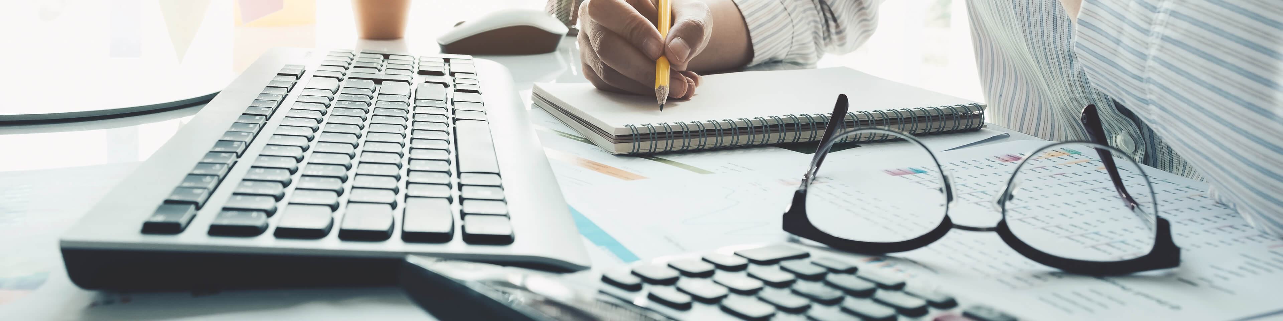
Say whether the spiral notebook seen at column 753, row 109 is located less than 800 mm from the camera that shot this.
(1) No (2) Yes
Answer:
2
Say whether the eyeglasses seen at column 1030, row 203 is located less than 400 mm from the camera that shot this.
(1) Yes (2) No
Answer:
1
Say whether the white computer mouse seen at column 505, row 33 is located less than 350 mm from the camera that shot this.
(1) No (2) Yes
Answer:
1
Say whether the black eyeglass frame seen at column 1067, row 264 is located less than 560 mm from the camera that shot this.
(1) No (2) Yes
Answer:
2
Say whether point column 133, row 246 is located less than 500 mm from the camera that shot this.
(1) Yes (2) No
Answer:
1
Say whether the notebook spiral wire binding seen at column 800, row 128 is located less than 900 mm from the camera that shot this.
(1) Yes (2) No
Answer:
1
